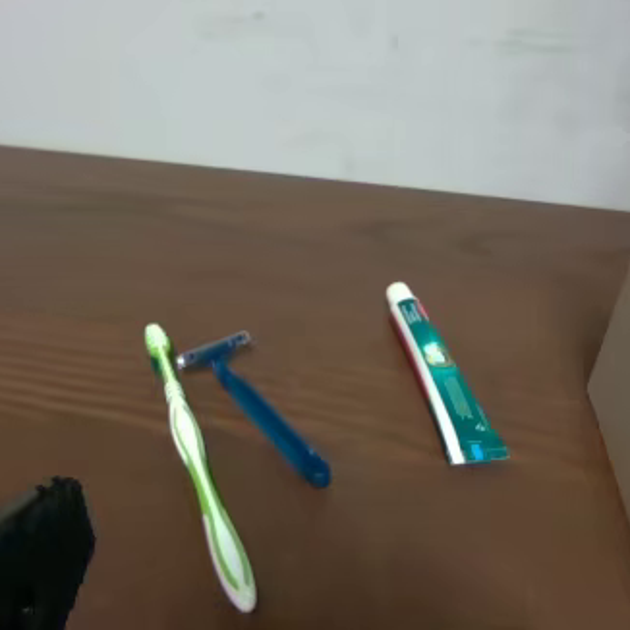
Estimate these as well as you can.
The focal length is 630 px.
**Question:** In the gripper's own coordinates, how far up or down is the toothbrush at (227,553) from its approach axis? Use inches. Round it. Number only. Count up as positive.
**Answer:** -5

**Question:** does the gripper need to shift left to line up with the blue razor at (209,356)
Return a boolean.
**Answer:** true

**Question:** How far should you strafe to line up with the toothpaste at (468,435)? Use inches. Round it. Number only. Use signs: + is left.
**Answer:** -2

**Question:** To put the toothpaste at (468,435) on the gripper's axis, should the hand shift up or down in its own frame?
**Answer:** down

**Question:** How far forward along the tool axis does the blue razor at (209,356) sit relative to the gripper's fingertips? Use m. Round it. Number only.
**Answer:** 0.24

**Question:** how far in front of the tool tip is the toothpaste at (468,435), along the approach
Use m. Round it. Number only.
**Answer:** 0.19

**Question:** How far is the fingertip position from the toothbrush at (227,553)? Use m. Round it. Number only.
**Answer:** 0.19

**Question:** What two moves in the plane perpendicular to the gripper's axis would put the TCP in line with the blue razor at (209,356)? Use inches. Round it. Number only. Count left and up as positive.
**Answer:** 4, -5

